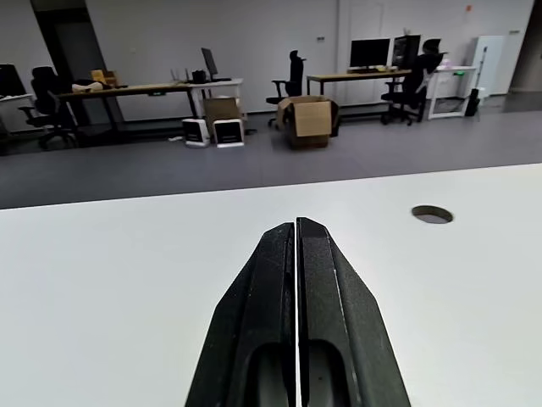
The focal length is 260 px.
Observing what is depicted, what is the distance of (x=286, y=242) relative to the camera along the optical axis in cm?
8.2

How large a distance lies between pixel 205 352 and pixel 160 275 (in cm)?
27.9

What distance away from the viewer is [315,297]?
0.204 feet

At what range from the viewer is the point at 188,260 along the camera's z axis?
32.2cm

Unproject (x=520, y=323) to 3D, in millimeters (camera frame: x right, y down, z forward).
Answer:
(218, 97, 227)

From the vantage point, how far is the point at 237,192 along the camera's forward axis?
464 mm

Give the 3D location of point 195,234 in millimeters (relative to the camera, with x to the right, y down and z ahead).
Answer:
(-118, 27, 365)

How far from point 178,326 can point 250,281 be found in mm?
216

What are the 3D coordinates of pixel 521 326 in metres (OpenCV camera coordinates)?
(0.216, 0.098, 0.225)

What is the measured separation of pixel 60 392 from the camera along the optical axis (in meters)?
0.20

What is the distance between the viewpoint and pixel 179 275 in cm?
30.1

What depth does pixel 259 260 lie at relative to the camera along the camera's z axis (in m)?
0.07

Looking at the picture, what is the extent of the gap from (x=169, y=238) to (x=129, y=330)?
0.14 m

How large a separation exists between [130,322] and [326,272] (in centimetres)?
25.7

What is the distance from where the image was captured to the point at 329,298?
62 mm

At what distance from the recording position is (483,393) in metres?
0.18
